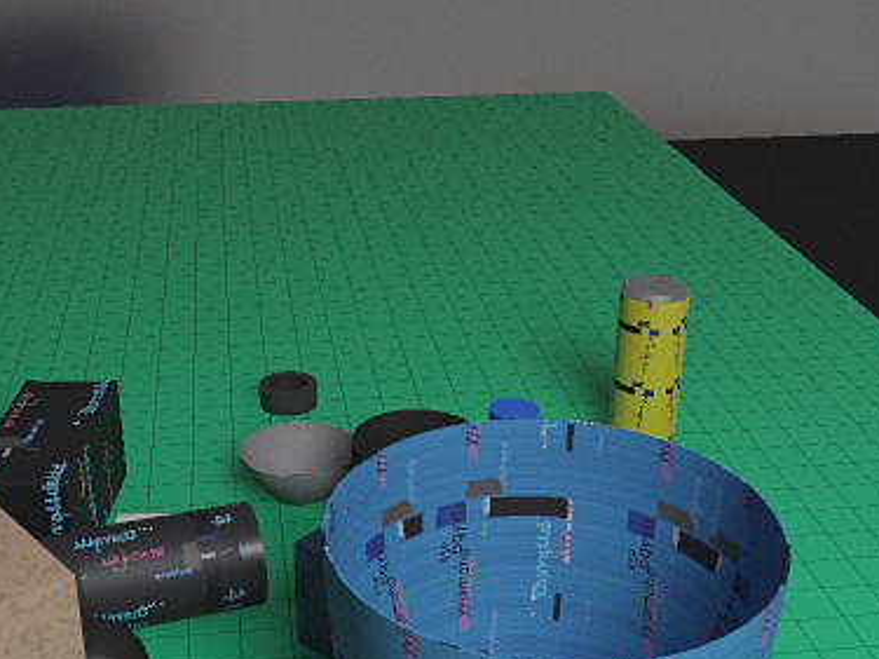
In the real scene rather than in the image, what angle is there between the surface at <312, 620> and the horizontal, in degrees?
90
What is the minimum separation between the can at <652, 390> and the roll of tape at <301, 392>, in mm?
245
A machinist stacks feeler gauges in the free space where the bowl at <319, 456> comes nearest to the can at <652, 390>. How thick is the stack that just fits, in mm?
212
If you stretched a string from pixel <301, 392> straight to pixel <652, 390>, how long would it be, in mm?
290
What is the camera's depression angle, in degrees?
23
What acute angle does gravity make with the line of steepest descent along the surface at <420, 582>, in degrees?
10
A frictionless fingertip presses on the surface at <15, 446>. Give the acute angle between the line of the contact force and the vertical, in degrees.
0
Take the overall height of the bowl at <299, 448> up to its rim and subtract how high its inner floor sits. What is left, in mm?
34
